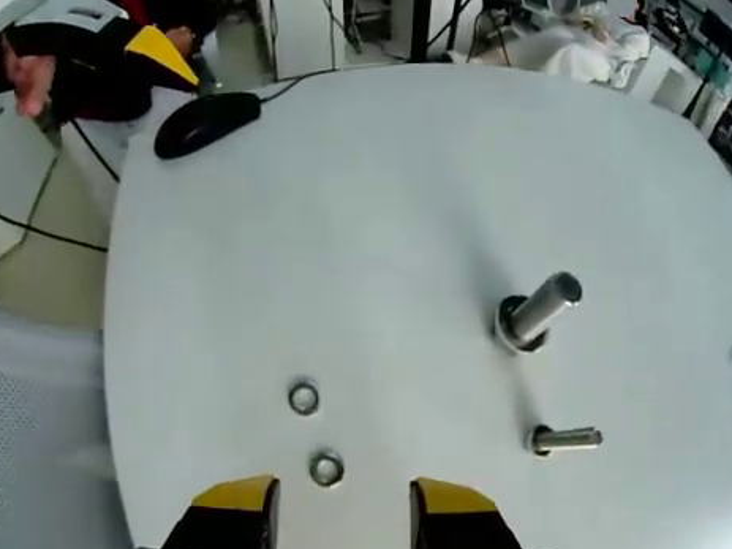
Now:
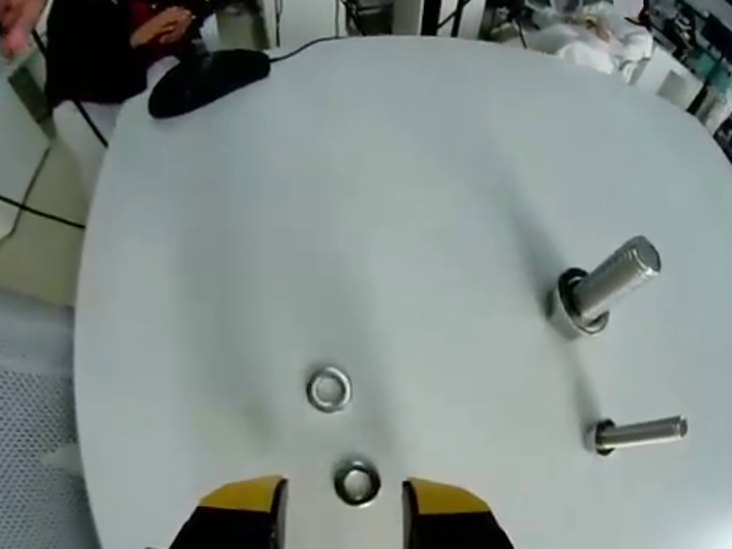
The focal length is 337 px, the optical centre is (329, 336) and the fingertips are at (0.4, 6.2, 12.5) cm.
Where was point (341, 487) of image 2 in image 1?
[314, 473]
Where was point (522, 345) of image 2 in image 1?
[466, 362]
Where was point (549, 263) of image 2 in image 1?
[495, 289]
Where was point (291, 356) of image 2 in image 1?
[277, 373]
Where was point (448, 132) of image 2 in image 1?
[417, 170]
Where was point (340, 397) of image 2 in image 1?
[314, 404]
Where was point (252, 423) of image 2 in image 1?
[247, 425]
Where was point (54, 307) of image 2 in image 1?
[85, 329]
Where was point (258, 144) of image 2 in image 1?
[252, 189]
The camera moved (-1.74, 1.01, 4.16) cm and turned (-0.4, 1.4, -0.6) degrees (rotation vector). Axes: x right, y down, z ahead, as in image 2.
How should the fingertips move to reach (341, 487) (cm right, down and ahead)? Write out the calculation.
Match in image 1: (314, 473)
Lens distortion: small
Without the rotation = (314, 473) rotated by (0.4, -1.4, 0.6) degrees = (304, 470)
Disparity in x = 304 - 341 = -37 px
Pixels from centre = 304 - 329 = -25 px
Depth = (focal length * move right - pixels from centre * move ahead) / disparity = (337 * (-1.74) - (-25) * 4.16) / (-37) = (-586.38 - (-104)) / (-37) = -482.38 / (-37) = 13.0 cm
Right of the camera: about 0.5 cm
Down from the camera: about 6.3 cm
From the fingertips = (right, down, depth) - fingertips = (0.5, 6.3, 13.0) - (0.4, 6.2, 12.5) = (0.1, 0.1, 0.5) cm
Is that point where the fingertips would close? yes
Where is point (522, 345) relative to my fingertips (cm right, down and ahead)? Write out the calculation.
Match in image 1: (466, 362)
Lens distortion: too large to triangulate
Estimated depth: about 14.0 cm
Right of the camera: about 9.1 cm
Down from the camera: about 0.5 cm
From the fingertips = (right, down, depth) - fingertips = (9.1, 0.5, 14.0) - (0.4, 6.2, 12.5) = (8.7, -5.7, 1.5) cm
Is that point where the fingertips would close? no
